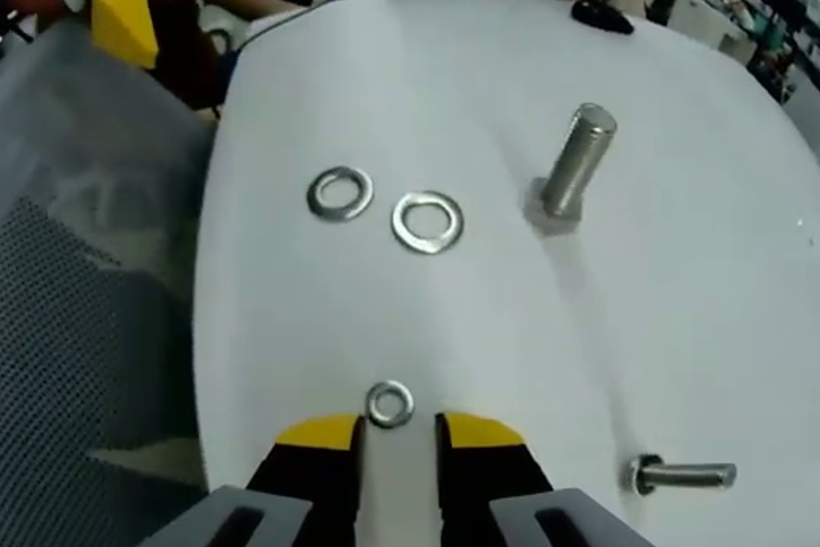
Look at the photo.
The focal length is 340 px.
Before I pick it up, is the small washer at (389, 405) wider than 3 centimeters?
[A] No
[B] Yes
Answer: A
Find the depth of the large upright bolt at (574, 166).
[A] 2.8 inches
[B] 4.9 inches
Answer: B
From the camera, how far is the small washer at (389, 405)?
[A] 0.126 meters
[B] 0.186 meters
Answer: A
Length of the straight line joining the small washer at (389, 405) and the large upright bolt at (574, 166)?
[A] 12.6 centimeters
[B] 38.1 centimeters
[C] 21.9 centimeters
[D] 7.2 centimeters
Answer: A
